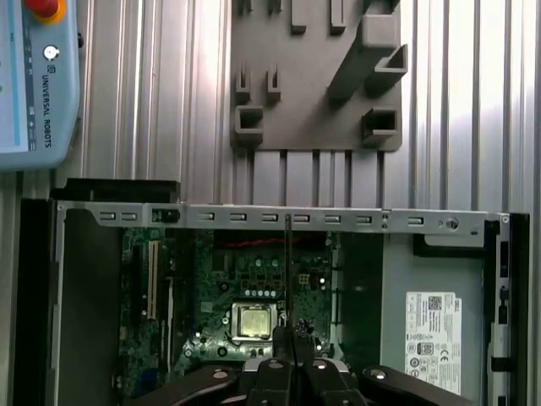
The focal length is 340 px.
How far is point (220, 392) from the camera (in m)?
0.10
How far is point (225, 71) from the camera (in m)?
0.41
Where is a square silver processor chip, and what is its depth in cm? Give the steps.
Location: (254, 320)
Edge pixels: (232, 321), (276, 321)
Size in pixels = 276 − 232 = 44 px
Real size ≈ 5.1 cm
Distance = focal length × real size ÷ size in pixels = 340 × 5.1 ÷ 44 = 39.4 cm
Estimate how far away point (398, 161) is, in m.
0.41
